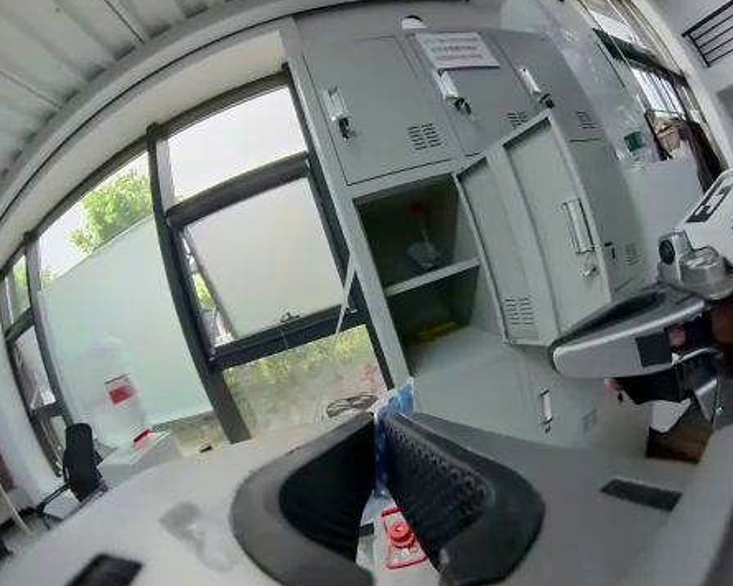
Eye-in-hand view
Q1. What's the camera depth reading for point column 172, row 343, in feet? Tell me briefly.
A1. Close to 4 feet.

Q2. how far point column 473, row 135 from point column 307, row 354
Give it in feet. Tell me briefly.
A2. Just about 4 feet.

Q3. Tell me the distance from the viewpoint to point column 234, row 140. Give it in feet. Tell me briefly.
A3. Looks like 4 feet.

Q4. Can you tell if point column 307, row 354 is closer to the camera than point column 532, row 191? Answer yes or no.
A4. no

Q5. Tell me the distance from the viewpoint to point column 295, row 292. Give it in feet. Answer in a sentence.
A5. Point column 295, row 292 sits about 4 feet away.

